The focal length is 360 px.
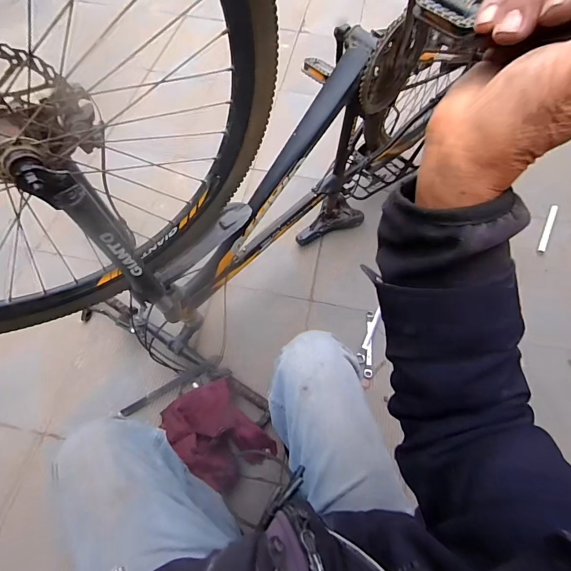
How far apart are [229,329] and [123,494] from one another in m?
0.627

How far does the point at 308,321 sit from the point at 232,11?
81.3cm

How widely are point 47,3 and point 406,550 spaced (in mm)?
2323

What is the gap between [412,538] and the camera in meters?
0.232

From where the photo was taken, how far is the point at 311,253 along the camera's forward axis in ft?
3.882

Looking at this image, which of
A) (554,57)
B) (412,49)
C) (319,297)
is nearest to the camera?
(554,57)

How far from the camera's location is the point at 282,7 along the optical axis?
2.110 m

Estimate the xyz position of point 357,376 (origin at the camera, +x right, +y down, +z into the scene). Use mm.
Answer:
(100, 127, 508)

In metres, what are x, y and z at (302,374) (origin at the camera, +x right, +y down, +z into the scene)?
(0.022, 0.119, 0.490)

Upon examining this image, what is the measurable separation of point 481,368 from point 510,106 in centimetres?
18.2

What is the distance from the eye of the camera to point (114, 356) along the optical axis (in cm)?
100.1

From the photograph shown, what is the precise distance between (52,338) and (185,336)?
33.7 centimetres

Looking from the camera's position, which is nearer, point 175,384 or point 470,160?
point 470,160

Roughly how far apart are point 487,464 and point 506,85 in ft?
0.774

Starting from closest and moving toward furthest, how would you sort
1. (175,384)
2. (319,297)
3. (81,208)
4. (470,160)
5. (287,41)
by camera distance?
1. (470,160)
2. (81,208)
3. (175,384)
4. (319,297)
5. (287,41)

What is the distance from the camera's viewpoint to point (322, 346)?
50.3cm

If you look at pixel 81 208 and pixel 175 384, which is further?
pixel 175 384

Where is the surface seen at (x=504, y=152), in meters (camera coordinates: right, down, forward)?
(0.114, -0.069, 0.190)

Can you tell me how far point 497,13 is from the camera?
19.2cm

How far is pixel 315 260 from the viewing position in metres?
1.169

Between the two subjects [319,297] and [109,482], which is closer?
[109,482]

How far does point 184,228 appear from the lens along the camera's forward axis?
2.042 feet

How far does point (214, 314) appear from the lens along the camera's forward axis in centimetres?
105.0
